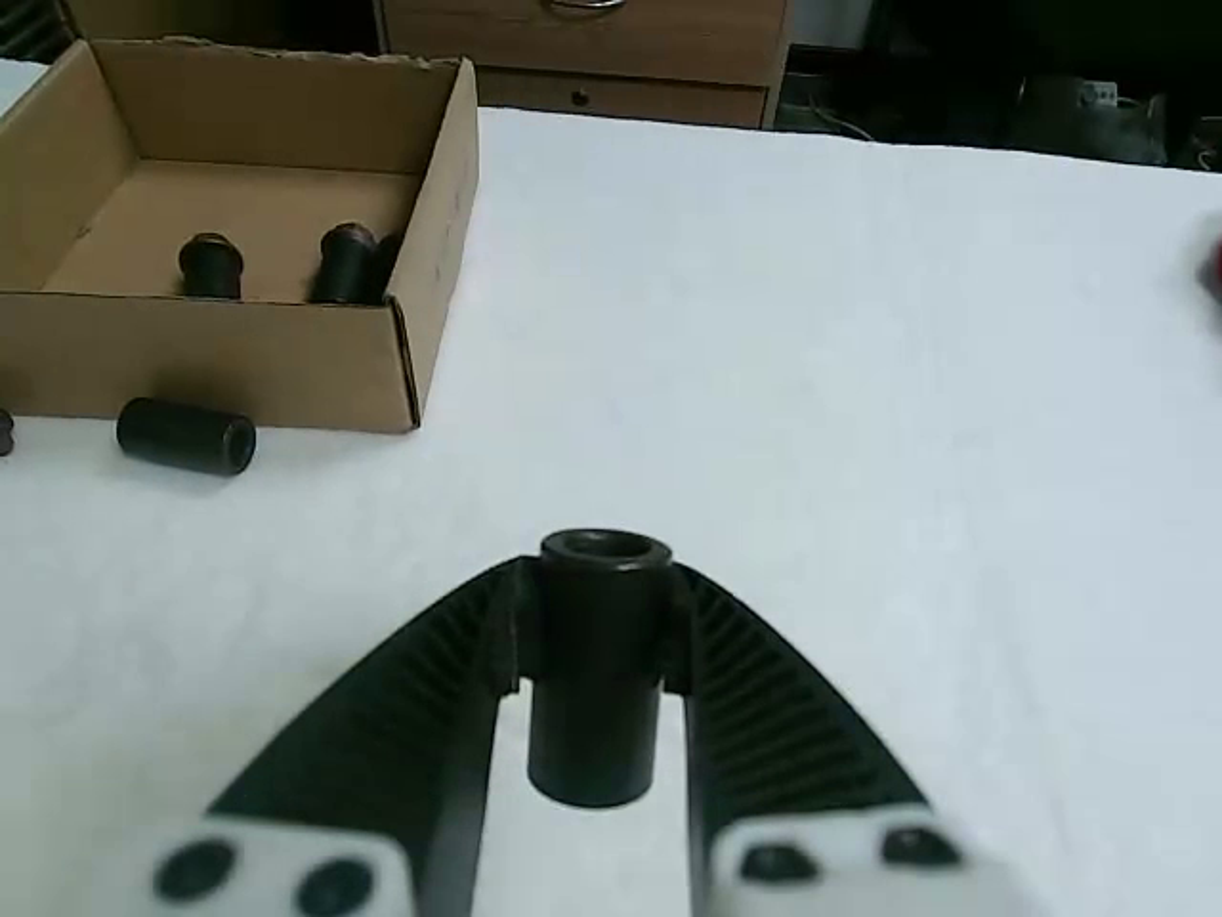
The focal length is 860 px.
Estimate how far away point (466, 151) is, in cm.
32.9
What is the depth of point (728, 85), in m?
1.109
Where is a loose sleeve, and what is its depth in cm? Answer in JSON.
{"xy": [188, 438], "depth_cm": 24.9}
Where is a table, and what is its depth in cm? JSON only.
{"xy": [860, 346], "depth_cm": 31.5}
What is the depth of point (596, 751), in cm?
12.6
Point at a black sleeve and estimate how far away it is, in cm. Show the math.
Position in the image: (598, 688)
Edges: (608, 530), (608, 807)
Size in pixels = 807 - 530 = 277 px
Real size ≈ 4.1 cm
Depth = focal length · real size / size in pixels = 860 · 4.1 / 277 = 12.7 cm
